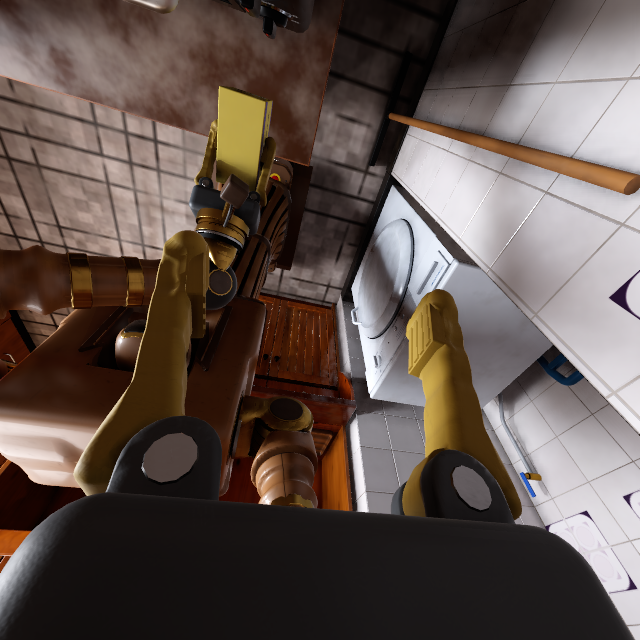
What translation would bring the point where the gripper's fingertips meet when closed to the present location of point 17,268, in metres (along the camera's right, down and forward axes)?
(-0.252, -0.027, 0.095)

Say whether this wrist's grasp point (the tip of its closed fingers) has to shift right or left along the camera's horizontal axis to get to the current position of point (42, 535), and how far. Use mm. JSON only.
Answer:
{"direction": "left", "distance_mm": 32}

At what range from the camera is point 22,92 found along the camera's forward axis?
3.791ft

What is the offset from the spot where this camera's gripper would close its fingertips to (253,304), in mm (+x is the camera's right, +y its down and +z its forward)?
(-150, -19, 488)

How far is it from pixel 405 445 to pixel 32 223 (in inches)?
86.87

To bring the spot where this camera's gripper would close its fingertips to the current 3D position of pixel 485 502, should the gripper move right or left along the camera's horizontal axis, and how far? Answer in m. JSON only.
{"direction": "right", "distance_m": 0.037}

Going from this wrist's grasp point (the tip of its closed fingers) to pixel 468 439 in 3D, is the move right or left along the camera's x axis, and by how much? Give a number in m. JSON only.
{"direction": "right", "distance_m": 0.042}

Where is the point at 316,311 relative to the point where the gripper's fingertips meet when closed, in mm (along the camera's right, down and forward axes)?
(-21, -37, 1600)

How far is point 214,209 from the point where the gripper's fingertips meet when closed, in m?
0.278

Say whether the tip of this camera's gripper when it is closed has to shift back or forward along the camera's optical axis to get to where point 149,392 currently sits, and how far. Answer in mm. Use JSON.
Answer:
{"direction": "back", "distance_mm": 72}

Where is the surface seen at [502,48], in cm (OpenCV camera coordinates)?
(43.5, -64.8, 65.4)

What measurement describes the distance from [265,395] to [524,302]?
83.8 centimetres

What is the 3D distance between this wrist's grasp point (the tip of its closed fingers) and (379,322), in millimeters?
937

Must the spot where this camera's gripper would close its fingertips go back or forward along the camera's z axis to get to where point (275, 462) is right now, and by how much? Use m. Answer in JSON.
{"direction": "forward", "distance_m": 0.265}

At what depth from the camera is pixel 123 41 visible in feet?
1.366

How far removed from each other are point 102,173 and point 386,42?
1.407 meters

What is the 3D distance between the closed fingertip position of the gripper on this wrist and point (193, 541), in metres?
0.111

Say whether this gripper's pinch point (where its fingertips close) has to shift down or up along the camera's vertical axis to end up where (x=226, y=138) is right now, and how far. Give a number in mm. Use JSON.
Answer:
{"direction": "up", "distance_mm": 224}

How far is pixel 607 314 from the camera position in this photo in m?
0.345

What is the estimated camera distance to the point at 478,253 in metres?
0.598
